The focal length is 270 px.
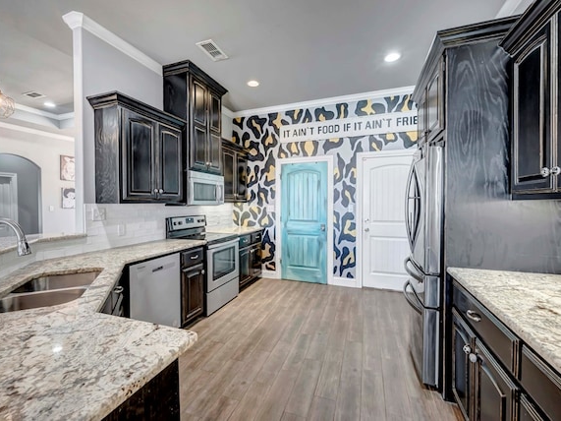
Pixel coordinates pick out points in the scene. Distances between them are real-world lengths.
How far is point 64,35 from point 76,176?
4.52 feet

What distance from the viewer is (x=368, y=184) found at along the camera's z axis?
4241 millimetres

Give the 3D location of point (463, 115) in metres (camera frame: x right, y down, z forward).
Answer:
(1.18, -0.61, 1.80)

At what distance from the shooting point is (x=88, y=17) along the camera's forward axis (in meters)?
2.33

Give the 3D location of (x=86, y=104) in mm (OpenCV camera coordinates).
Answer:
(-1756, -956, 2414)

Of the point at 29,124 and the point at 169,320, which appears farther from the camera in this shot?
the point at 29,124

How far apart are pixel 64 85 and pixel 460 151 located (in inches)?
195

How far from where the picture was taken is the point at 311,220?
4.52 m

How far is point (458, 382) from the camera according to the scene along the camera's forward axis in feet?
5.69

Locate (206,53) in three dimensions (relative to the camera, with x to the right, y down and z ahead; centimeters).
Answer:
(-80, -170, 293)

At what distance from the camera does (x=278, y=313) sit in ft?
10.8

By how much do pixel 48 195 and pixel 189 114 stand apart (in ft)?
15.5

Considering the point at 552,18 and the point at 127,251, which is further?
the point at 127,251

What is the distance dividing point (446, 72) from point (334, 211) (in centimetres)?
273

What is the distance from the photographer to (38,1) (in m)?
2.11

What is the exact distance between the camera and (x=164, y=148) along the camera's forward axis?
2.83m

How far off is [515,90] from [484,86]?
17 centimetres

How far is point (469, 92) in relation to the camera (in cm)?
179

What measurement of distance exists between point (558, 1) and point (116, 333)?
7.42 feet

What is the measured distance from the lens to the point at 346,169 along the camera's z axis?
4.34 m

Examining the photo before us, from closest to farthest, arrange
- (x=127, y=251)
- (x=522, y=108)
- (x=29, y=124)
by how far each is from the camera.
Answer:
(x=522, y=108), (x=127, y=251), (x=29, y=124)

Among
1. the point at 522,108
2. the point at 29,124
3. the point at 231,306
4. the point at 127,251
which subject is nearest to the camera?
the point at 522,108

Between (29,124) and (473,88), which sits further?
(29,124)
